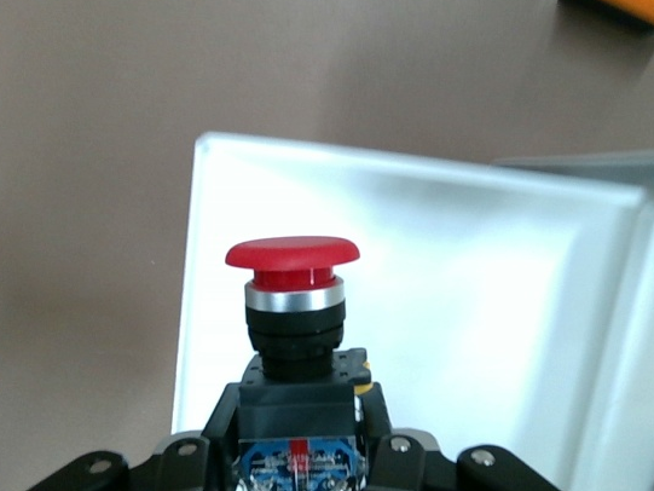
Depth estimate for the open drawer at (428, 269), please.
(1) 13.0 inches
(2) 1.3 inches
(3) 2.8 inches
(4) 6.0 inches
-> (1) 13.0 inches
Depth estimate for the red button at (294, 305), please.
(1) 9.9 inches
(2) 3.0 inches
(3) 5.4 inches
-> (3) 5.4 inches
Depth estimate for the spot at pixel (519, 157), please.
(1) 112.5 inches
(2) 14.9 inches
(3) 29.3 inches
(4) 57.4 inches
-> (2) 14.9 inches
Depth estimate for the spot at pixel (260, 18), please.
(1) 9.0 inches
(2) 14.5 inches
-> (2) 14.5 inches
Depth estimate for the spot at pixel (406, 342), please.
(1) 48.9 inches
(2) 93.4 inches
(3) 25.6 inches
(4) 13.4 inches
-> (4) 13.4 inches
